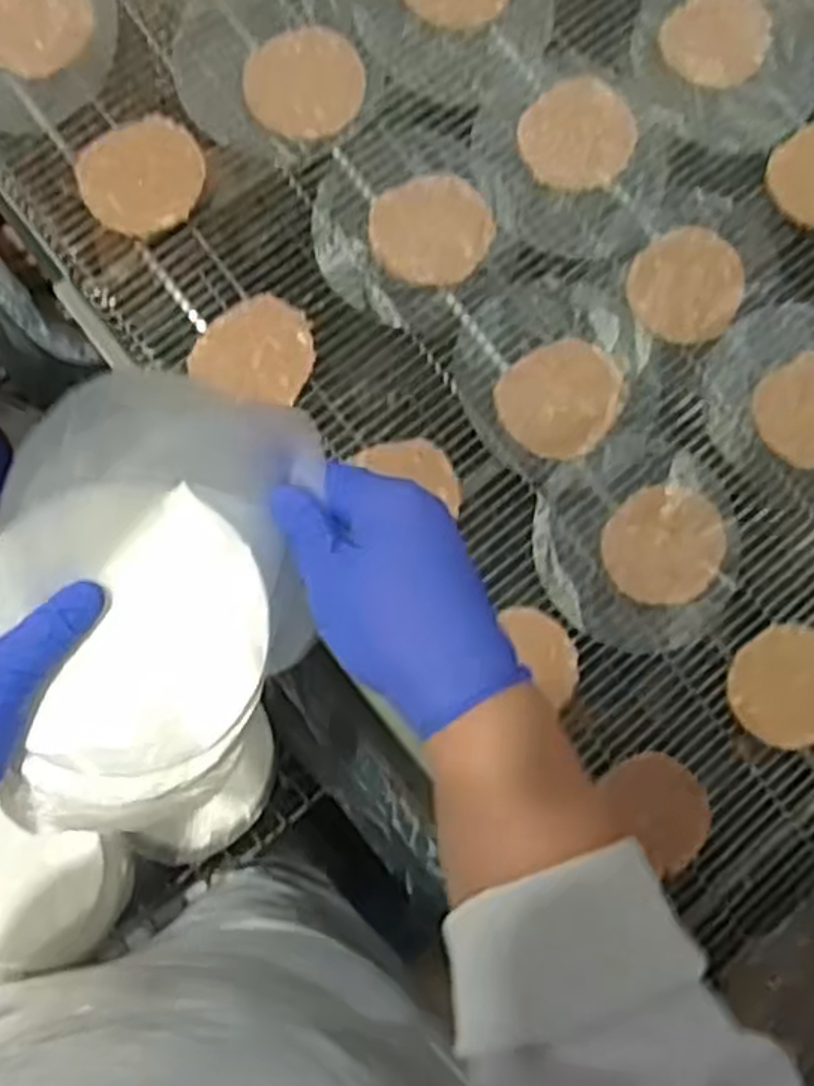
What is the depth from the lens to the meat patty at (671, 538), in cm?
56.0
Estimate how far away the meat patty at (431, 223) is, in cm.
57.0
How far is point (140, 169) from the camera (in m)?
0.553
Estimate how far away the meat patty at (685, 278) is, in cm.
58.5
